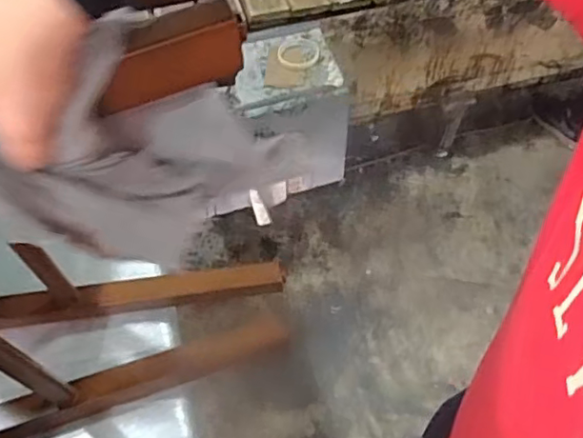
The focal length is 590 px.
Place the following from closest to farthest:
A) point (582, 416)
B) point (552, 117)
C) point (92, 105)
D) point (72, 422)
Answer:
point (582, 416) < point (92, 105) < point (72, 422) < point (552, 117)

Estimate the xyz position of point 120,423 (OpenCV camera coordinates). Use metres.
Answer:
(-0.205, 0.245, 0.709)

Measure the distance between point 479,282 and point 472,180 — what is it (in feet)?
1.172

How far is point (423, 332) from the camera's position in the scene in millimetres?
1498

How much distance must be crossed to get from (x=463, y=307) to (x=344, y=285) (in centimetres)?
31.5

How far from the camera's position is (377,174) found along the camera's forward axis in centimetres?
182.5

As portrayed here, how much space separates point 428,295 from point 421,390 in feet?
0.902

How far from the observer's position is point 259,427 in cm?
140.6

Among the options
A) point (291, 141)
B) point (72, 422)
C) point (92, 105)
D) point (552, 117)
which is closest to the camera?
point (92, 105)

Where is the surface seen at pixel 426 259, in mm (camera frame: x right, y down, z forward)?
(377, 113, 1652)

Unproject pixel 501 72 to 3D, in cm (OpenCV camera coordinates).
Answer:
(58.1, -40.4, 163.4)

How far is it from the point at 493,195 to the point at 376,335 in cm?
57.1

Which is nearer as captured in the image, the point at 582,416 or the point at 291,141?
the point at 582,416

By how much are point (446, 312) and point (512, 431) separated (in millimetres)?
1300

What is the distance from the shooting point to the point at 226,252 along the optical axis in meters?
1.636

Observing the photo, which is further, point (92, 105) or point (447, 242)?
point (447, 242)

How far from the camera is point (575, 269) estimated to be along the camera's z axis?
0.245 metres

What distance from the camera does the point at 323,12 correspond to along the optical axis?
134.1cm

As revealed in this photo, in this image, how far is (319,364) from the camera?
59.36 inches

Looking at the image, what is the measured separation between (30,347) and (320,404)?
0.884 metres

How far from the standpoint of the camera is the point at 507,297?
1529 millimetres

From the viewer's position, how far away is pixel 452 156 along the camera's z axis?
1851 millimetres

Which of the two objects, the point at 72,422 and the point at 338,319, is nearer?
the point at 72,422
